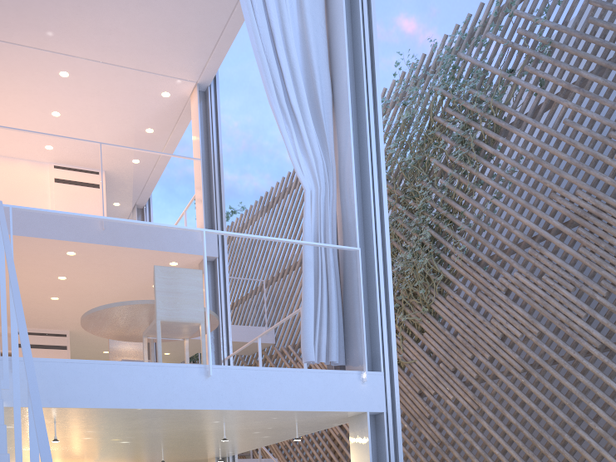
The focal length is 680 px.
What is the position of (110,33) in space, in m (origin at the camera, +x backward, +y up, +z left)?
(-4.67, 1.10, 1.18)

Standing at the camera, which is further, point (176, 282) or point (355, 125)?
point (355, 125)

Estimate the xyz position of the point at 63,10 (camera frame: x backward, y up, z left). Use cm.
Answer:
(-446, 117, 139)

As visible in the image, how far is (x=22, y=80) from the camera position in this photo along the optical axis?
4963mm

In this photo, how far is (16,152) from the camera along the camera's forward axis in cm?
572

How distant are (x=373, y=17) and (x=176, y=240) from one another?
1903mm

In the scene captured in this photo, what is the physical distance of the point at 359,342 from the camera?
282cm

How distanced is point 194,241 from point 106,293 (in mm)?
1003

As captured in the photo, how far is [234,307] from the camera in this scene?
7.91 metres

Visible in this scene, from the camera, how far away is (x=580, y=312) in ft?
13.4

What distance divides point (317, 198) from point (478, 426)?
415cm

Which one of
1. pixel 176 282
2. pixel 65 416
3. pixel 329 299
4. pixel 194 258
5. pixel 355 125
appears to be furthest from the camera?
pixel 194 258

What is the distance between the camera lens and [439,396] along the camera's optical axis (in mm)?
4933

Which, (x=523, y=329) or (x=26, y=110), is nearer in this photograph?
(x=523, y=329)

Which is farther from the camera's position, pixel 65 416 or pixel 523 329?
pixel 523 329

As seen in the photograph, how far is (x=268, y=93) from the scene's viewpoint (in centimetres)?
315

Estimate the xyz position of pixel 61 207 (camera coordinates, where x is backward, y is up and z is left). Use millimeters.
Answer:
(-5789, 186, 1968)

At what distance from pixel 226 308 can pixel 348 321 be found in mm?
1879

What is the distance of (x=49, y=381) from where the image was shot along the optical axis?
2187 millimetres

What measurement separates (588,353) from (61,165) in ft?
13.9

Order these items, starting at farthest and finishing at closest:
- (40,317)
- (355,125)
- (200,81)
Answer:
(40,317), (200,81), (355,125)

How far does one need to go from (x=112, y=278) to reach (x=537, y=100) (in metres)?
2.96

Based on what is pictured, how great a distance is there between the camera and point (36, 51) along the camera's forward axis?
4.74 metres
